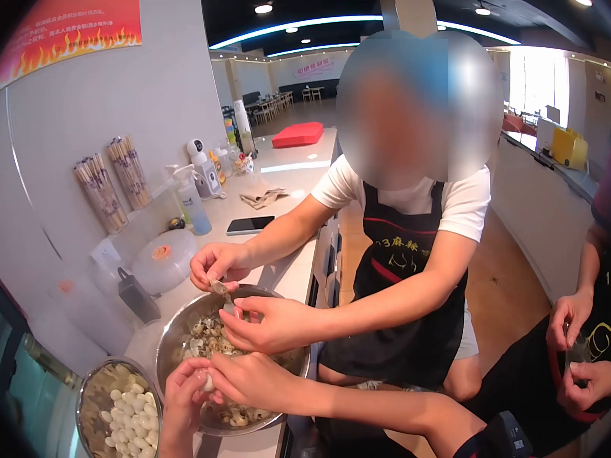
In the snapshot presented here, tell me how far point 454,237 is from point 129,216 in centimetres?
89.1

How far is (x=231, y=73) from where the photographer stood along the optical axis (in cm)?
670.3

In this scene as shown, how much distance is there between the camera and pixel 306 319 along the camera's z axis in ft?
0.89

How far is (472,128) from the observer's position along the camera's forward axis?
1452 millimetres

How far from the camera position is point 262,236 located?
0.48 metres

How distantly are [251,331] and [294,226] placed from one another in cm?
34.9

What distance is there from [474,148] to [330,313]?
6.511 ft

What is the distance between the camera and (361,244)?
2.06 metres

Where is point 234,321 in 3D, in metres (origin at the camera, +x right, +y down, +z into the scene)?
(-0.092, 0.119, 0.275)

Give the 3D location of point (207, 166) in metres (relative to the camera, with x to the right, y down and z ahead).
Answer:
(-0.430, -0.273, 0.942)

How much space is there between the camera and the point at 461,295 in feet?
1.99

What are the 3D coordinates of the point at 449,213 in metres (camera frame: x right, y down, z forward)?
(0.285, -0.030, 0.401)

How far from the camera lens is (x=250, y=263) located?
0.41m

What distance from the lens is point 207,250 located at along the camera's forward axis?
355 mm

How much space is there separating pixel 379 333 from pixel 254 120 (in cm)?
731.3

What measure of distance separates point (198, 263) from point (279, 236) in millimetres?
220

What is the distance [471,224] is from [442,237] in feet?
0.21

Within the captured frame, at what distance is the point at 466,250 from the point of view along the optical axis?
34.9 cm
